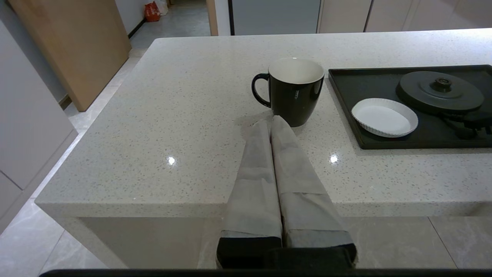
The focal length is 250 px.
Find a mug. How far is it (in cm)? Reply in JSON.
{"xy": [295, 90], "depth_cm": 38.2}
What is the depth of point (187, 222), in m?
0.430
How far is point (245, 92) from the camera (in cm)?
54.3
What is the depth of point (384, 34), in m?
0.753
